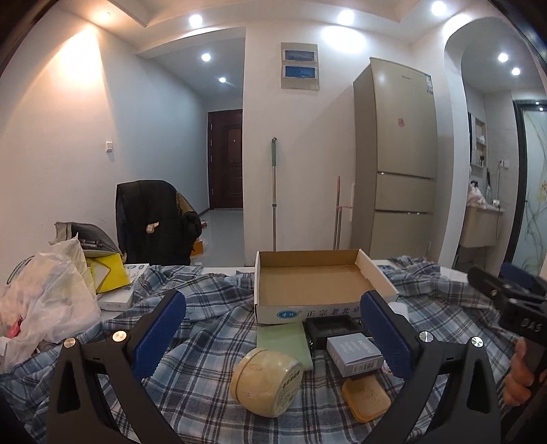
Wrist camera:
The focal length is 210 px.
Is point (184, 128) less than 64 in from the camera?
nope
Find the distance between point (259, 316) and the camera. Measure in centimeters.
29.3 cm
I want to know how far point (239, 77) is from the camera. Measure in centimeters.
266.2 cm
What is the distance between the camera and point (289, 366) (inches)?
6.3 in
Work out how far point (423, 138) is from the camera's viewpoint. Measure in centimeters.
105.2 cm
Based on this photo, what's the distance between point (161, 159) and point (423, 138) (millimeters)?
2848 mm
